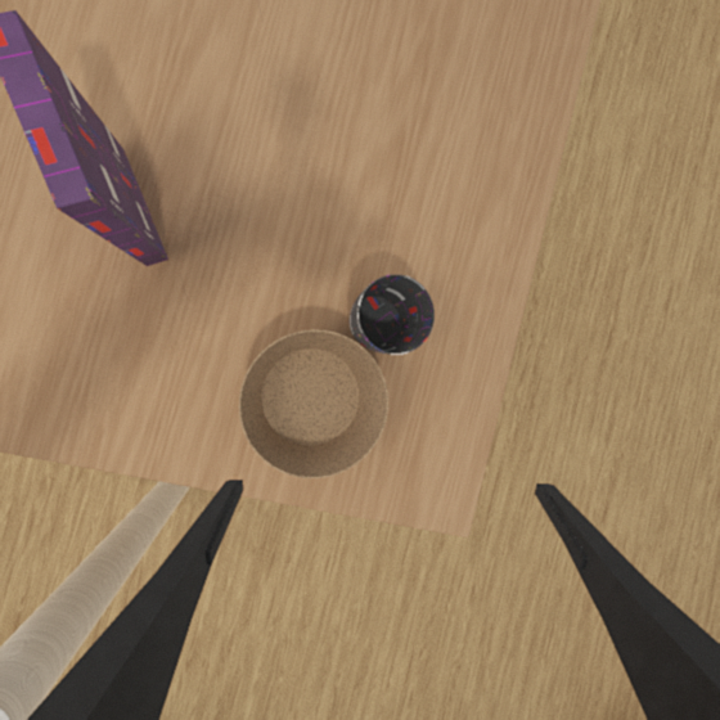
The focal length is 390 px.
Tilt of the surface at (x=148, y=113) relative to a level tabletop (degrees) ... 0
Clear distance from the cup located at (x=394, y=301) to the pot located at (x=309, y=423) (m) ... 0.005
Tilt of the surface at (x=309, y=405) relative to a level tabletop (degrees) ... 0
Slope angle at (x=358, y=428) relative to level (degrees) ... 75
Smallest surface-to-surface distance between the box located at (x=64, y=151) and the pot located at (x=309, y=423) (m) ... 0.164
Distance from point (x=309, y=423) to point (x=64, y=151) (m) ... 0.363
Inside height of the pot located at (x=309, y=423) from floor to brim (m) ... 0.075
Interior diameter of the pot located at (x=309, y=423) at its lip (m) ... 0.166
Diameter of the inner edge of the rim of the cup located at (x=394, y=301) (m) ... 0.088
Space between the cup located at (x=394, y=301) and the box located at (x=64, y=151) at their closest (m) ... 0.230
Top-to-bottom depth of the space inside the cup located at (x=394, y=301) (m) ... 0.105
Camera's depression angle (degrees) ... 79
